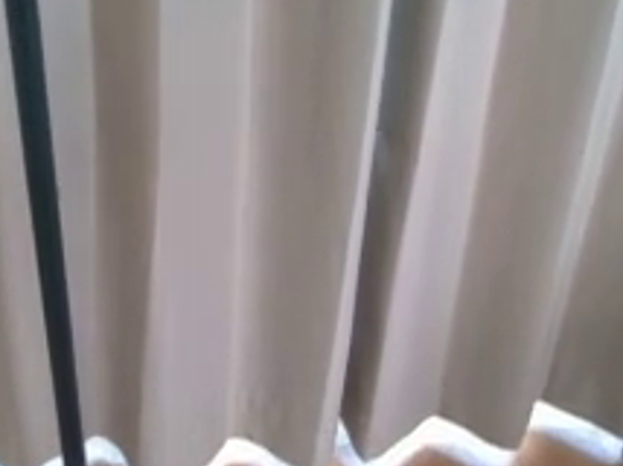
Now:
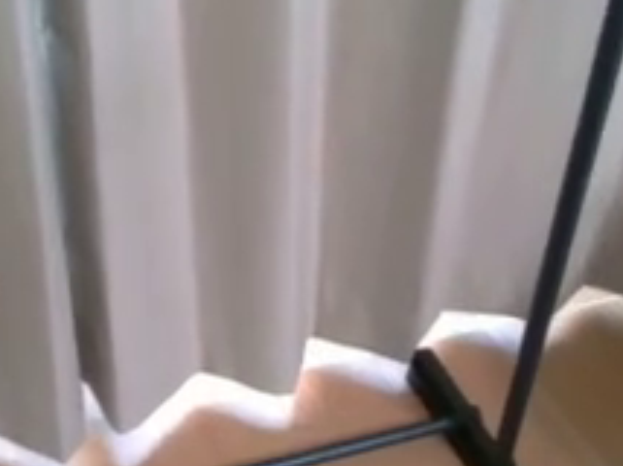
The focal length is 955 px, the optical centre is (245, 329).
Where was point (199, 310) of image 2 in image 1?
[448, 356]
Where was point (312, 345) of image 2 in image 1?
[540, 407]
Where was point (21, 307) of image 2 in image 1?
[308, 349]
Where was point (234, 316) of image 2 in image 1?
[480, 365]
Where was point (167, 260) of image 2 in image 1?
[433, 324]
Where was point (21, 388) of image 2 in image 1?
[290, 414]
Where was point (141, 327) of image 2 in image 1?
[399, 377]
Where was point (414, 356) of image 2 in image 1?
out of view
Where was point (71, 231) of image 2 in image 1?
[362, 293]
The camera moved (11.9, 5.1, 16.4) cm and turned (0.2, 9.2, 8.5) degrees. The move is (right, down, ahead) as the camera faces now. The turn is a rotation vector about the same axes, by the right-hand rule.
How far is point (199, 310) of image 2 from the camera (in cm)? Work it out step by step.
Match in image 1: (448, 356)
Lens distortion: small
Without the rotation = (448, 356) rotated by (-0.2, -9.2, -8.5) degrees = (294, 340)
Disparity in x = 294 − 199 = 95 px
Pixels from centre = 294 − 245 = 49 px
Depth = (focal length × move right − pixels from centre × move ahead) / disparity = (955 × 11.9 − 49 × 16.4) / 95 = (11364.5 − 803.6) / 95 = 10560.9 / 95 = 111.2 cm
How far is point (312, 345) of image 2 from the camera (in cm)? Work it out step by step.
Match in image 1: (540, 407)
Lens distortion: small
Without the rotation = (540, 407) rotated by (-0.2, -9.2, -8.5) degrees = (387, 376)
Disparity in x = 387 − 312 = 75 px
Pixels from centre = 387 − 245 = 142 px
Depth = (focal length × move right − pixels from centre × move ahead) / disparity = (955 × 11.9 − 142 × 16.4) / 75 = (11364.5 − 2328.8) / 75 = 9035.7 / 75 = 120.5 cm
